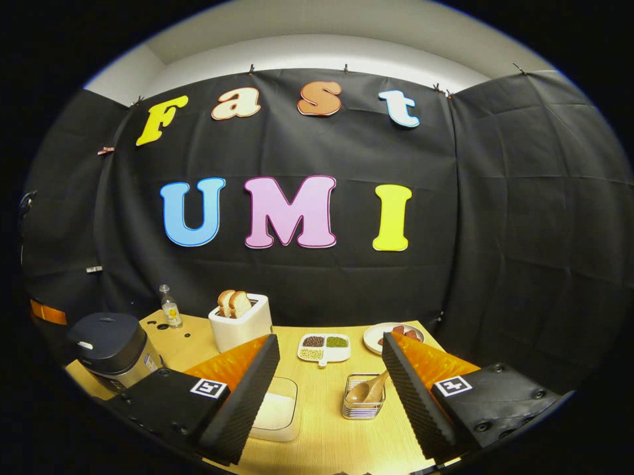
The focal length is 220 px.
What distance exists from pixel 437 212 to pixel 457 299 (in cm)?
50.8

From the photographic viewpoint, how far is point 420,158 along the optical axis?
89.8 cm

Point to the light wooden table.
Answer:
[329, 428]

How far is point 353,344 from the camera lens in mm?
601

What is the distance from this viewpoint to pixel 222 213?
31.48 inches

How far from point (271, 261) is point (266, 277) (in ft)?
0.253

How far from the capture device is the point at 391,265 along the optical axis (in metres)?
0.885

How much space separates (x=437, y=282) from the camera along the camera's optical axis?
2.992 ft

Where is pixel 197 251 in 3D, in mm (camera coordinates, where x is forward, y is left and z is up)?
(792, 506, -61)

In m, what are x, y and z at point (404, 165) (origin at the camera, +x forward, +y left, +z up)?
(0.888, -0.406, 0.391)

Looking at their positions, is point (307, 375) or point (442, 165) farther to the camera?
point (442, 165)

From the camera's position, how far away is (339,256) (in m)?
0.858

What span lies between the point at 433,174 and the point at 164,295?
1343 mm

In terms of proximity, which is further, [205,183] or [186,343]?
[205,183]

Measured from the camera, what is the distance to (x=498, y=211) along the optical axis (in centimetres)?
69.4

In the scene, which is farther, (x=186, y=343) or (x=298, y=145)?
(x=298, y=145)

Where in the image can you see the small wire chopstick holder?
(361,402)

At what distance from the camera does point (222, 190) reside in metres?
0.799

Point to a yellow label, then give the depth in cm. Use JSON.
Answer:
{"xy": [170, 309], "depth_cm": 61.6}

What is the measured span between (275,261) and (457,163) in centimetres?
112.5
